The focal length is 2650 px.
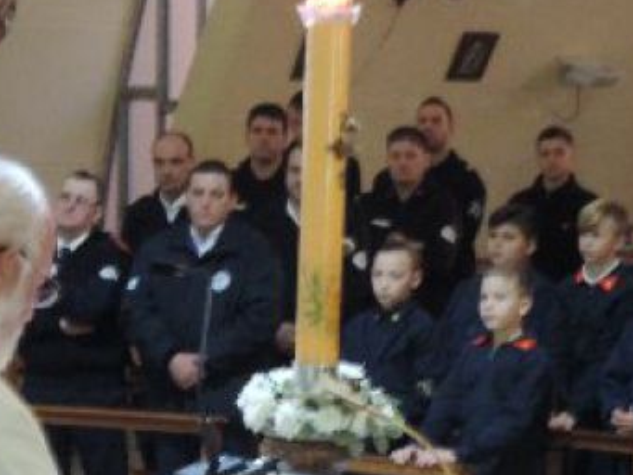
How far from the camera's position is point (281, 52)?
11.1 meters

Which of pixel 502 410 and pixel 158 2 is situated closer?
pixel 502 410

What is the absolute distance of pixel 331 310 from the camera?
3.58 m

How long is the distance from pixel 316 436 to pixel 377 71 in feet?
24.6

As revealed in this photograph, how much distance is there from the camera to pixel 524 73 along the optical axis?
1220 cm

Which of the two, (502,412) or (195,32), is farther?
(195,32)

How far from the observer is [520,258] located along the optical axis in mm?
8027

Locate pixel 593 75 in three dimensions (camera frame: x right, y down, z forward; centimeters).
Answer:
(129, -76, 1232)

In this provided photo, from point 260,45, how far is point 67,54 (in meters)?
0.90

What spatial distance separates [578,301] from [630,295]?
7.1 inches

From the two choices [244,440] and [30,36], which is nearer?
[244,440]

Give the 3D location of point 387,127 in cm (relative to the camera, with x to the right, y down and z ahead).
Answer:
(32, -49, 1188)

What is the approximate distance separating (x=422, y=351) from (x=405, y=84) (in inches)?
158

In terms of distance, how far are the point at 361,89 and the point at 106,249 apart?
9.73 feet

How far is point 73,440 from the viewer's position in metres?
8.91

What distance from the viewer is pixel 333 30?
11.7ft

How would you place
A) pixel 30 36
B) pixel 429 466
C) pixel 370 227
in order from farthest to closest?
pixel 30 36
pixel 370 227
pixel 429 466

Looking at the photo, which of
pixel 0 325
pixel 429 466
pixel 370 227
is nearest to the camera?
pixel 0 325

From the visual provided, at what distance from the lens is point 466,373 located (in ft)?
24.3

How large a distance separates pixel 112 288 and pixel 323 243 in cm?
519

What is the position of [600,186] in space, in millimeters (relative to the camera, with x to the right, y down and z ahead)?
(1397, -251, 13020)

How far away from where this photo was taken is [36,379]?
29.1 ft

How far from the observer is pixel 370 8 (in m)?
11.3
